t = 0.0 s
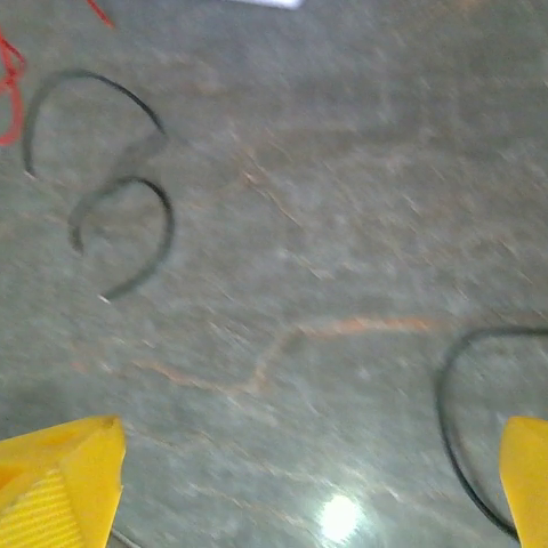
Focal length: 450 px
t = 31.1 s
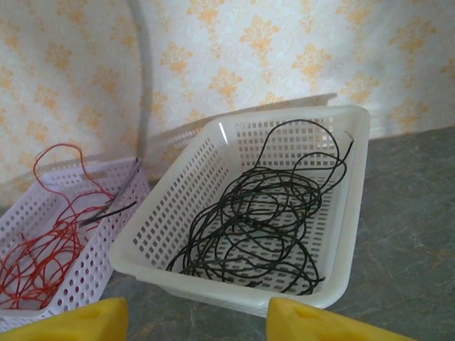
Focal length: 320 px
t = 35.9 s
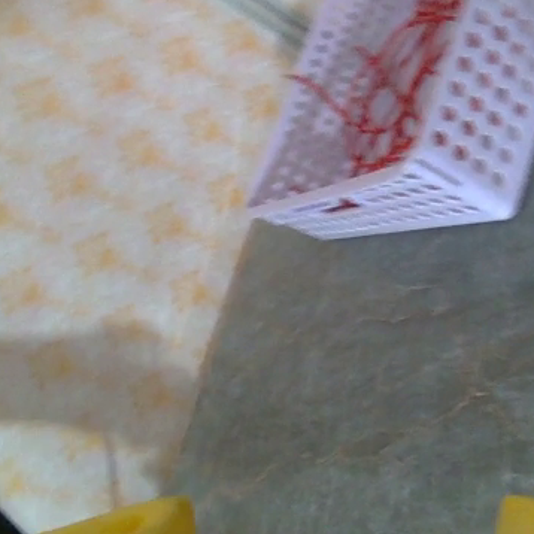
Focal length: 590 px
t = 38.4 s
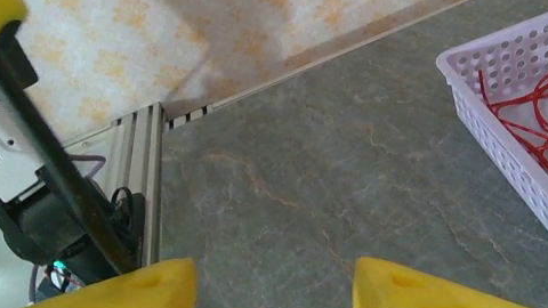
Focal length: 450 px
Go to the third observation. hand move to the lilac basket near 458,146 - right: 59 mm, up: 14 mm and forward: 242 mm
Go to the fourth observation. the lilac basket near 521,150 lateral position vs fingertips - right: 184 mm
